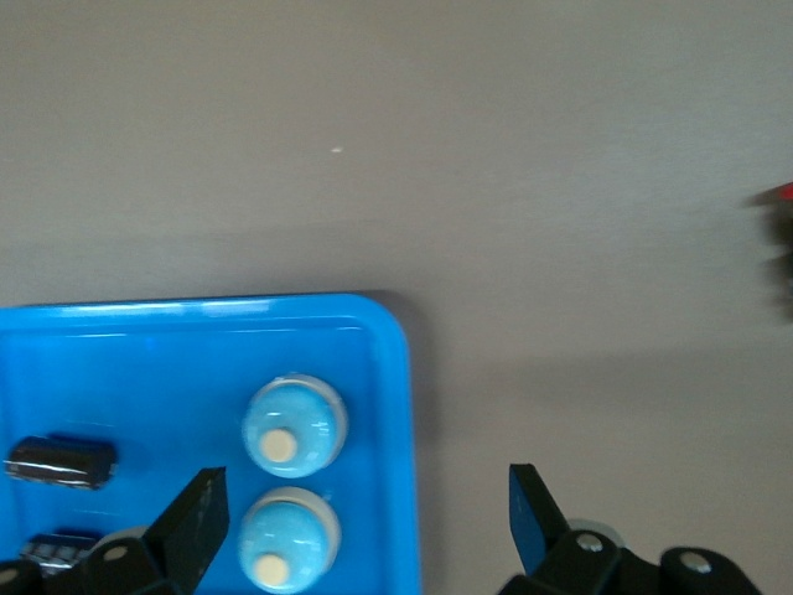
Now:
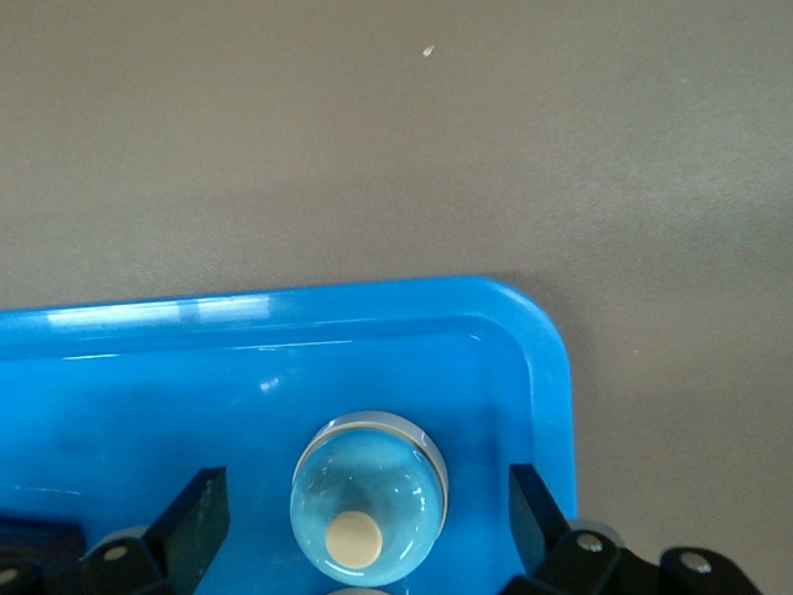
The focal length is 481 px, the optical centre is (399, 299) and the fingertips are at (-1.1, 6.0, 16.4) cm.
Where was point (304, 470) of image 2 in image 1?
[254, 408]
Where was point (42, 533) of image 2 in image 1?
[88, 446]
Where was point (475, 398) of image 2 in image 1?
[361, 368]
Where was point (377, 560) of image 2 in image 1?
[294, 461]
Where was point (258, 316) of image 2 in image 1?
[231, 313]
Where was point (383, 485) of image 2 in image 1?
[300, 417]
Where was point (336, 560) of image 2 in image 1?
[270, 460]
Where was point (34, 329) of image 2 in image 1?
[84, 316]
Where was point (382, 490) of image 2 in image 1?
[299, 420]
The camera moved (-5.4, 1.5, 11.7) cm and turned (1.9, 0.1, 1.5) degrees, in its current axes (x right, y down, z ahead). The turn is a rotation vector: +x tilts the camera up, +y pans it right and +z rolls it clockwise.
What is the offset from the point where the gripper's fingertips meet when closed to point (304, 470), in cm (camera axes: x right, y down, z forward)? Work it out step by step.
In image 1: (254, 408)
Lens distortion: small
With the camera's turn undone = (254, 408) rotated by (-1.9, -0.1, -1.5) degrees = (255, 429)
Shift in x = 255 - 304 = -49 px
Pixels from centre = 255 - 399 = -144 px
Depth = (focal length · move right - pixels from centre · move ahead) / shift = (481 · (-5.4) - (-144) · 11.7) / (-49) = (-2597.4 - (-1684.8)) / (-49) = -912.6 / (-49) = 18.6 cm
Right of the camera = (x - centre x) · depth / focal length = (304 - 399) · 18.6 / 481 = -3.7 cm
Down from the camera = (y - centre y) · depth / focal length = (470 - 299) · 18.6 / 481 = 6.6 cm
From the fingertips = (right, down, depth) - fingertips = (-3.7, 6.6, 18.6) - (-1.1, 6.0, 16.4) = (-2.6, 0.6, 2.2) cm
Would closing now pinch that exact spot? no
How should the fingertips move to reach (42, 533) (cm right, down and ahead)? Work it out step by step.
In image 1: (88, 446)
Lens distortion: small
With the camera's turn undone = (88, 446) rotated by (-1.9, -0.1, -1.5) degrees = (88, 472)
Shift in y = 472 - 533 = -61 px
Pixels from centre = 472 - 299 = 173 px
Depth = (focal length · move down - pixels from centre · move ahead) / shift = (481 · 1.5 - 173 · 11.7) / (-61) = (721.5 - 2024.1) / (-61) = -1302.6 / (-61) = 21.4 cm
Right of the camera ≈ -16.1 cm
Down from the camera ≈ 10.5 cm
From the fingertips = (right, down, depth) - fingertips = (-16.1, 10.5, 21.4) - (-1.1, 6.0, 16.4) = (-15.0, 4.5, 5.0) cm
Would closing now pinch that exact spot? no
